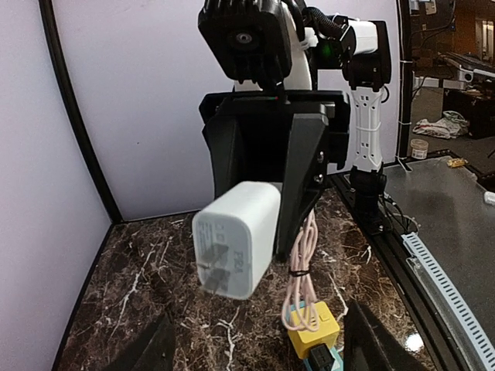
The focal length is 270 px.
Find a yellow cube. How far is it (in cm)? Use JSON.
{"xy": [305, 340], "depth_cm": 31.6}
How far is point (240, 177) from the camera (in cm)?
16.4
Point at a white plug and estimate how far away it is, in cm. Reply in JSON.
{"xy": [234, 231], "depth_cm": 10.1}
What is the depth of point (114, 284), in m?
0.57
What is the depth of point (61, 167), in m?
0.61
